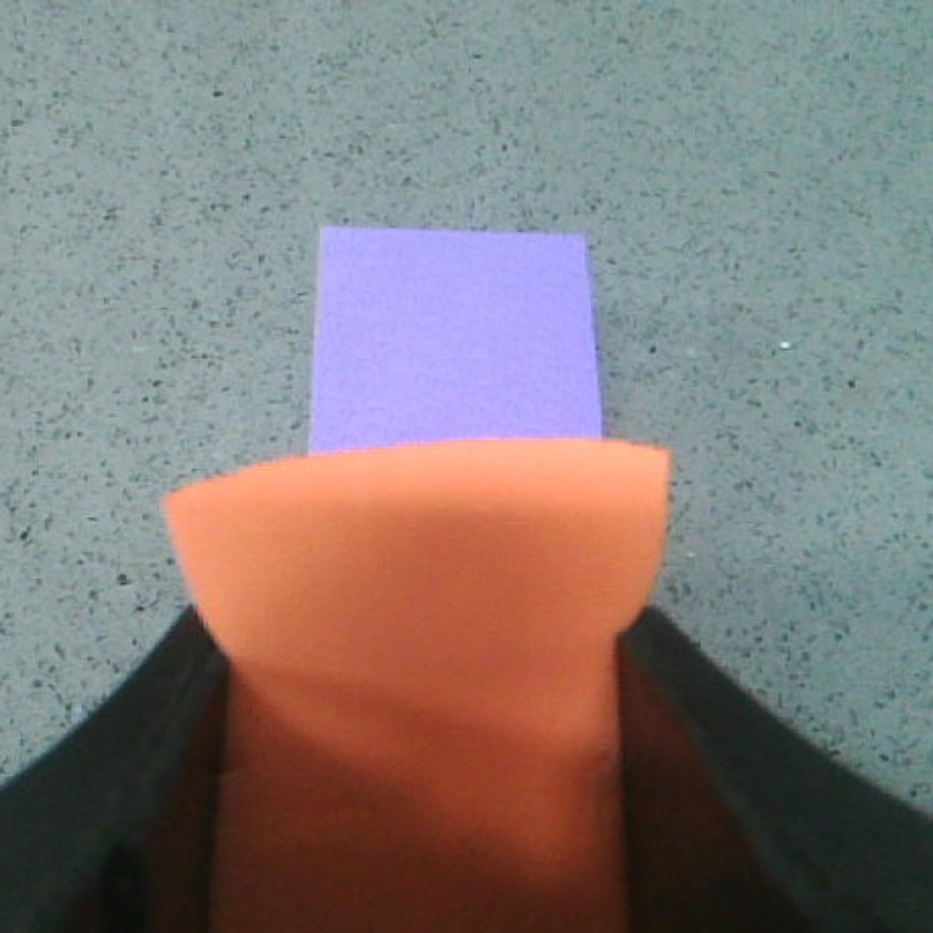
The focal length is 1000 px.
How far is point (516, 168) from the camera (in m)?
0.313
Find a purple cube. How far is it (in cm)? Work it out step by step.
Location: (459, 337)
Opposite edges: (314, 339), (595, 339)
Apparent size = 595 - 314 = 281 px
Physical size ~ 6.0 cm
Distance = focal length * physical size / apparent size = 1000 * 6.0 / 281 = 21.4 cm
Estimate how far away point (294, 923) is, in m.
0.101
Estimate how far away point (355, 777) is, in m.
0.103
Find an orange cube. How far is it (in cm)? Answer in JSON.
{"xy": [416, 675], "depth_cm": 10.4}
